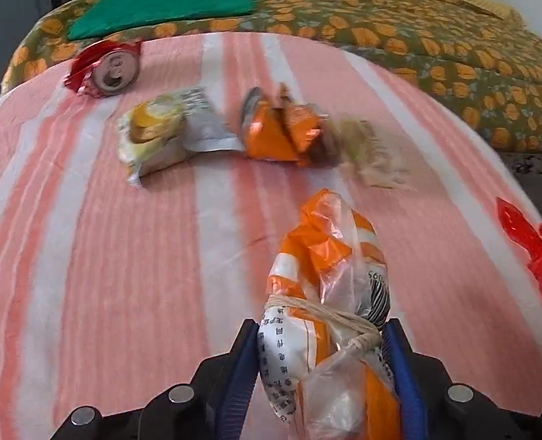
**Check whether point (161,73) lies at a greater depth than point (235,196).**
yes

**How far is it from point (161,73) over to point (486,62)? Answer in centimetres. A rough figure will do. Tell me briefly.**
Roughly 63 cm in a straight line.

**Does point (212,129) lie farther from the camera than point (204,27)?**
no

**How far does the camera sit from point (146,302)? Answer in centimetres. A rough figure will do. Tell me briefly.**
Somewhere near 17 cm.

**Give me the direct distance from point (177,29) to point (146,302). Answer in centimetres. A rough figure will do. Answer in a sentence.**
My estimate is 47 cm.

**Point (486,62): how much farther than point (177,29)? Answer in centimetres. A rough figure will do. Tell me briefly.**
Around 9 cm deeper.

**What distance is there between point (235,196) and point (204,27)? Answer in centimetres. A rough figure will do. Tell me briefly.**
Around 40 cm, point to point.

